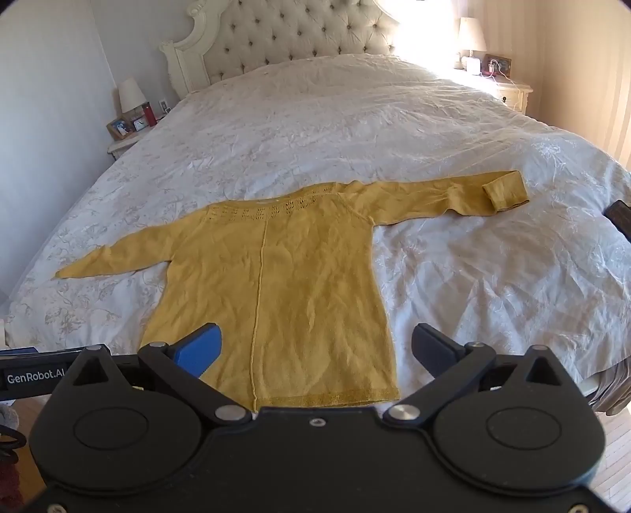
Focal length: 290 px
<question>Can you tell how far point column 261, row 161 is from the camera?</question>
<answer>0.802m</answer>
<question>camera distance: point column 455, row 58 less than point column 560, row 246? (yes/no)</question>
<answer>no</answer>
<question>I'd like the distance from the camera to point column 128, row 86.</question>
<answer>1.520m</answer>
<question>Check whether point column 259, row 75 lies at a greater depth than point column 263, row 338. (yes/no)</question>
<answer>yes</answer>
